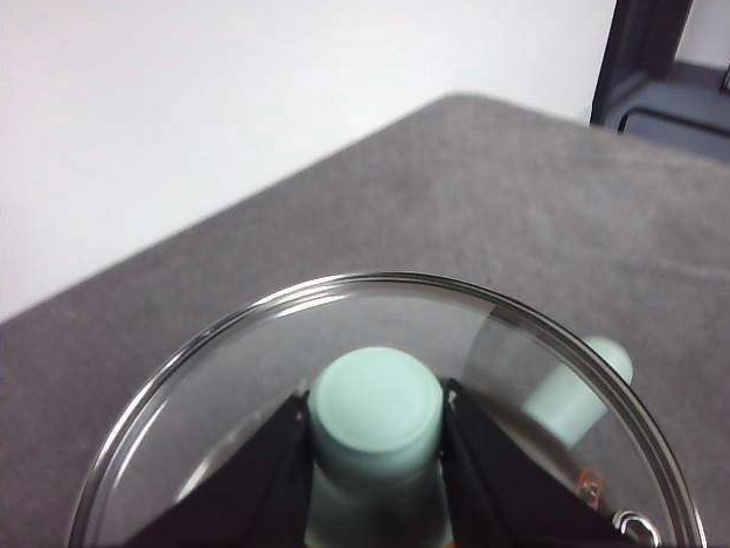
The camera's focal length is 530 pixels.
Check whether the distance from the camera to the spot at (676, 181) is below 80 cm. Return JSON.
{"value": true}

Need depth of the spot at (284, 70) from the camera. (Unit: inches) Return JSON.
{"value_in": 22.6}

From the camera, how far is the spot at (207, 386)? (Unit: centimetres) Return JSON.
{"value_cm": 17.4}

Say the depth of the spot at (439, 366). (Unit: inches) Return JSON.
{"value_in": 7.7}

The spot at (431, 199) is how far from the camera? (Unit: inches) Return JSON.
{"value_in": 23.3}

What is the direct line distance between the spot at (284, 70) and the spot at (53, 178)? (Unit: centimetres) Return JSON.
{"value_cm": 25.5}

